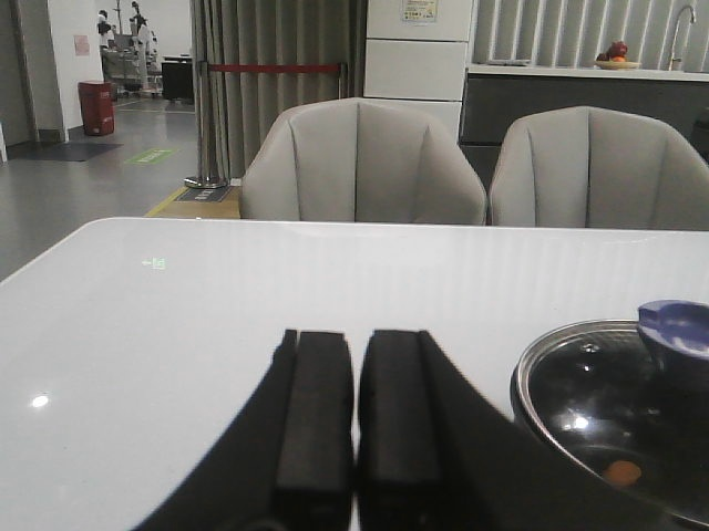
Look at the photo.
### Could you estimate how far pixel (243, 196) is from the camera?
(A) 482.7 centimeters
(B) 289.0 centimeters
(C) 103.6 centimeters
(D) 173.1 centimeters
C

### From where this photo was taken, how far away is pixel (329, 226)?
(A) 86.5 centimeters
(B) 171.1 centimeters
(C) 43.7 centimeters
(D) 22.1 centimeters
A

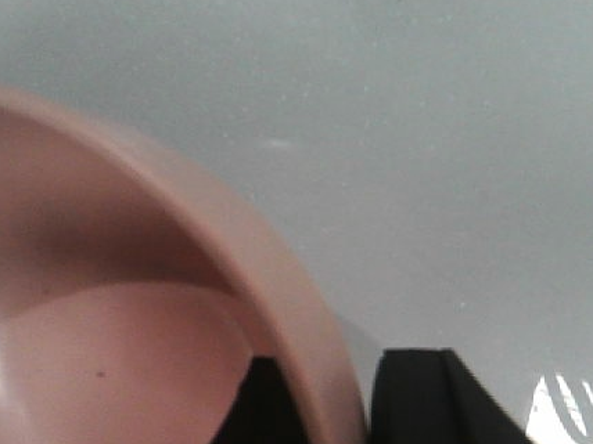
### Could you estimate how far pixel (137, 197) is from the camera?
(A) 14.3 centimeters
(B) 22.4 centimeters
A

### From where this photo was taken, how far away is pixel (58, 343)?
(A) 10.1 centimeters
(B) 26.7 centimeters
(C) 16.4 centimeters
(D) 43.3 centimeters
C

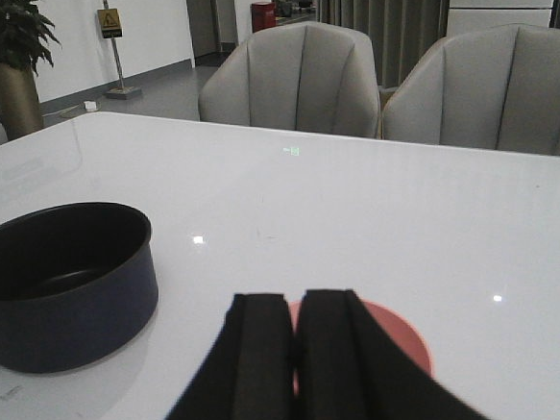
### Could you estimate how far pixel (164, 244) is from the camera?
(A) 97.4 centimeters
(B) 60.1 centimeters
B

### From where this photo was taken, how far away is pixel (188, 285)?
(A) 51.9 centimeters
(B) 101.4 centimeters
A

